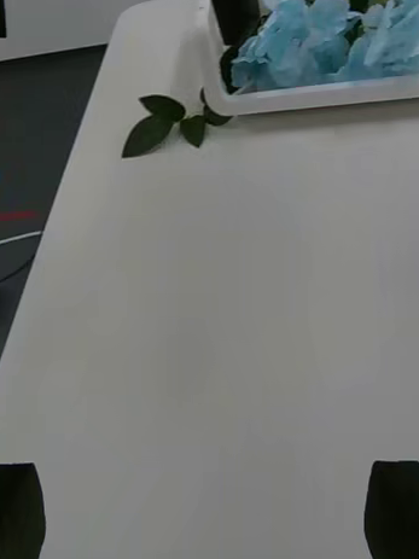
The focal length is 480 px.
Compute the depth of the spot at pixel (351, 261) in camera coordinates. Report lengths in mm.

417

Compute the depth of the spot at pixel (143, 137) in camera coordinates. Report lengths in mm.

557

Compute the depth of the spot at pixel (162, 279) in camera coordinates. Report lengths in mm.

439

